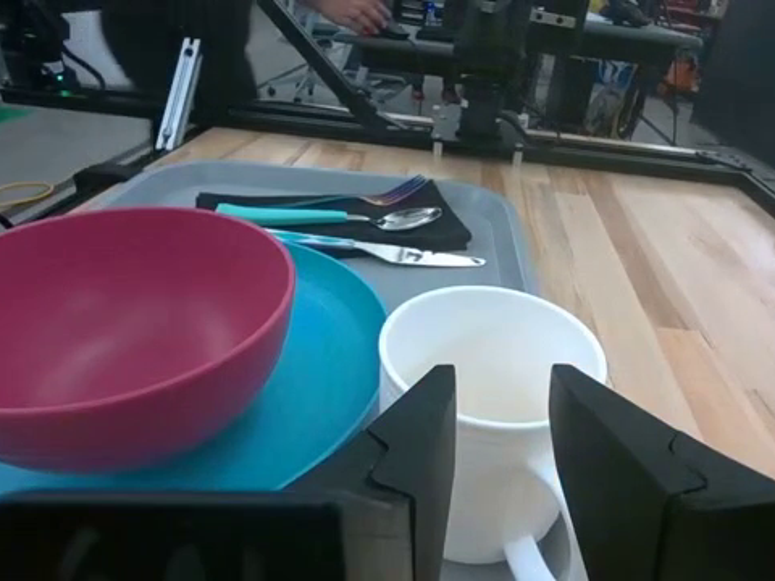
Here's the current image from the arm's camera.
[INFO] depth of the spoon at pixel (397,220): 48 centimetres.
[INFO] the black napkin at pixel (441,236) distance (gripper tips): 36 centimetres.
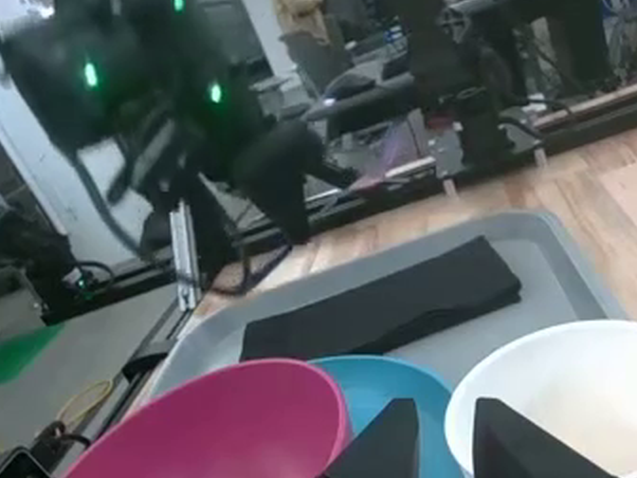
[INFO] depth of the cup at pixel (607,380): 24 centimetres.
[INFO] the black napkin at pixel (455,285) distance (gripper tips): 38 centimetres.
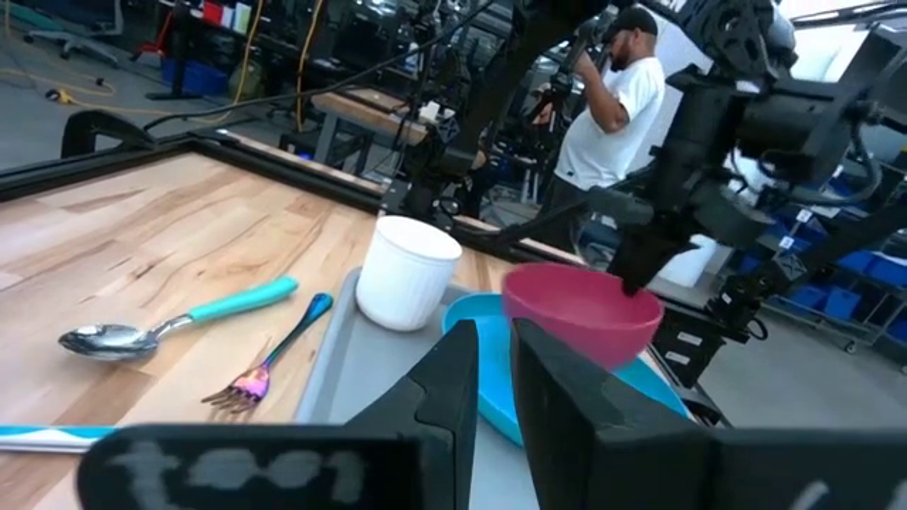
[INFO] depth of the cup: 41 centimetres.
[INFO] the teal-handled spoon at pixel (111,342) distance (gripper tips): 29 centimetres.
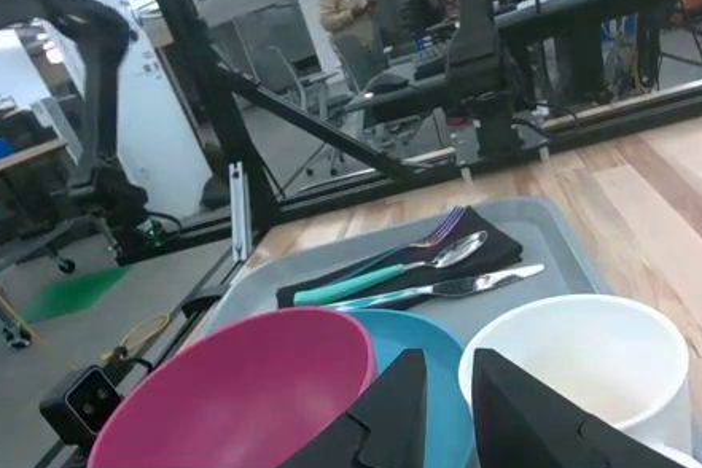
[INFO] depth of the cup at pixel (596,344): 24 centimetres.
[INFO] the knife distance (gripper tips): 35 centimetres.
